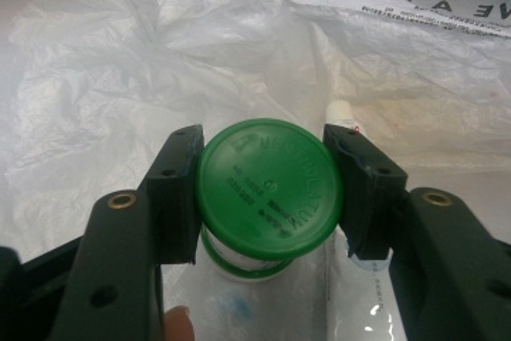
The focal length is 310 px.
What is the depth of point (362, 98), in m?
0.18
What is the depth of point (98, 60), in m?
0.19
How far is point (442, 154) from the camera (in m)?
0.16
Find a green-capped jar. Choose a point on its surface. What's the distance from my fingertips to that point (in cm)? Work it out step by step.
Where the fingertips would meet: at (260, 157), depth ≈ 10.8 cm
Green-capped jar: at (268, 188), depth ≈ 7.6 cm
Forward = object depth - fingertip depth = 7.6 - 10.8 = -3.2 cm
Right of the fingertips ≈ 0.1 cm
Down from the fingertips ≈ 0.9 cm
Distance = √(forward² + right² + down²) = √((-3.2)² + 0.1² + 0.9²) = 3.3 cm
